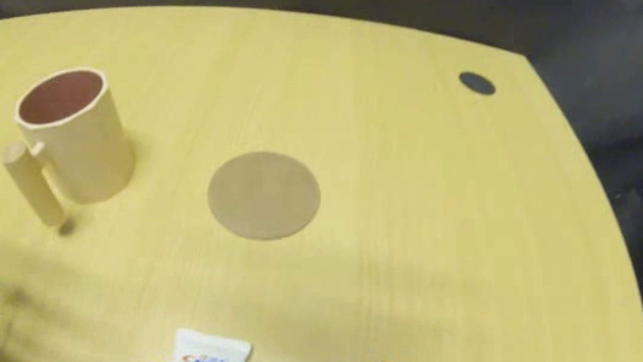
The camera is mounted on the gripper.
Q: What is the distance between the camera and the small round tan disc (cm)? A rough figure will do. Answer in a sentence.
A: Looking through the camera, the small round tan disc is about 32 centimetres away.
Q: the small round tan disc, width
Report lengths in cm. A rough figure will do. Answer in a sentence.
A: A gripper closing on the small round tan disc needs an opening of about 9 centimetres.
